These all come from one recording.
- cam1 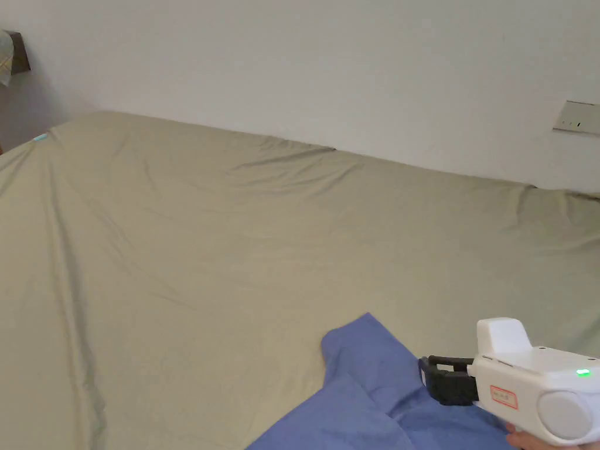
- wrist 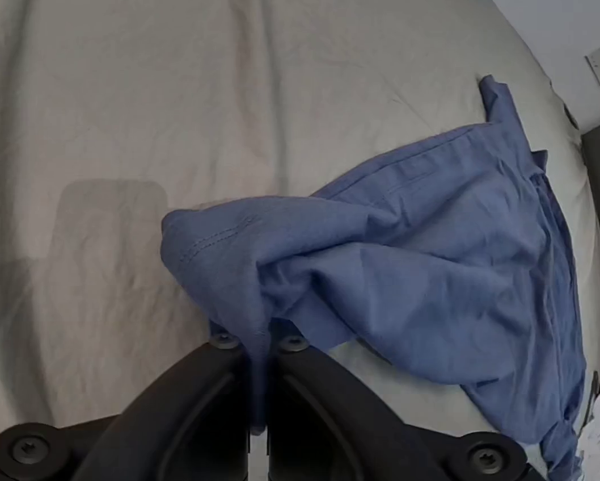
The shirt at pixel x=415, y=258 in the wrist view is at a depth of 0.204 m.
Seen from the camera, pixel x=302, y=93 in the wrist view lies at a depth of 0.202 m.
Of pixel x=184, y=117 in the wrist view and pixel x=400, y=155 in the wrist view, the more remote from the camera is pixel x=400, y=155 in the wrist view.
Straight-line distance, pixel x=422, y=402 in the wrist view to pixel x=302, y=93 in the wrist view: 0.243 m.
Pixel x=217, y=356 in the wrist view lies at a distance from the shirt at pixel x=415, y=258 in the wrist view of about 0.154 m.
